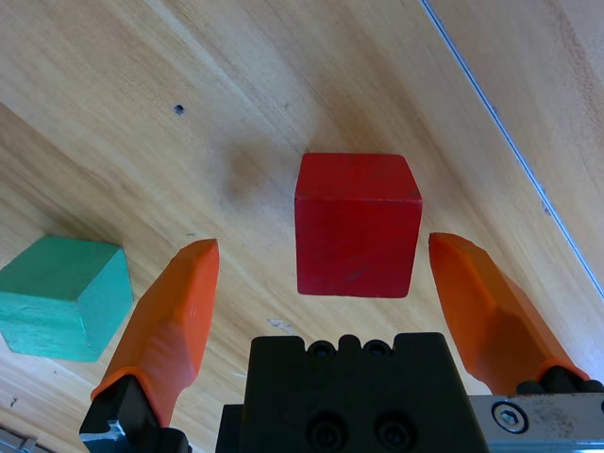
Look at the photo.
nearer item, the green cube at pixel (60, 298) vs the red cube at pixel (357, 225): The red cube.
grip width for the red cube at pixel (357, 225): 4 cm.
